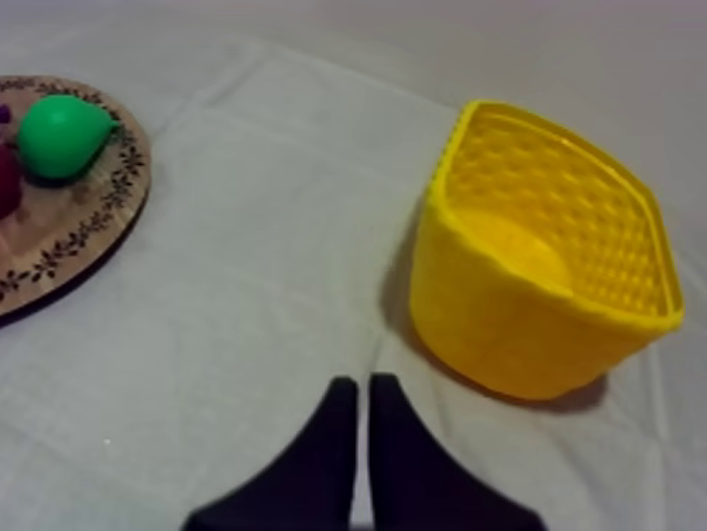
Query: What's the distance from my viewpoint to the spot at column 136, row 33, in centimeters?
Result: About 56.6 cm
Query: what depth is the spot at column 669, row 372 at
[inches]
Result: About 16.2 in
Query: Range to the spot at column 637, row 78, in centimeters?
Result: About 55.1 cm
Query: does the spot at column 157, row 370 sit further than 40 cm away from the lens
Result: Nope
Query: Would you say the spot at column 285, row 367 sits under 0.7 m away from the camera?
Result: Yep
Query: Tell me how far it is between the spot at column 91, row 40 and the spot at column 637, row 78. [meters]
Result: About 0.629 m
